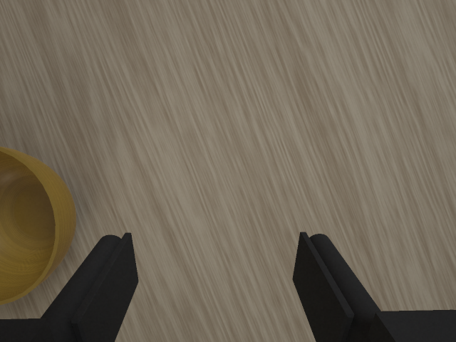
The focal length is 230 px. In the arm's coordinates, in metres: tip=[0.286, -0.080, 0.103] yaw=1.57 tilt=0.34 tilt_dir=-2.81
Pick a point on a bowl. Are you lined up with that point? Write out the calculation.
Bowl: pixel (31, 223)
Where the gripper would land: (233, 198)
Gap right in the picture: about -0.199 m
Gap up in the picture: about -0.029 m
Picture right, in the arm's axes = (cos(yaw), sin(yaw)) = (cos(1.57), sin(1.57)) = (0.001, 1.000)
Picture up, in the arm's axes = (-sin(yaw), cos(yaw)) = (-1.000, 0.001)
Move = gap right * picture right + gap up * picture up = -0.199 * (0.001, 1.000) + (-0.029) * (-1.000, 0.001) = (0.029, -0.199) m
New position = tip + move = (0.286, -0.080) + (0.029, -0.199) = (0.315, -0.279) m
Distance to move = sqrt(0.029^2 + (-0.199)^2) = 0.201 m
Lined up (within 0.02 m)? 0.201 >= 0.02, so no
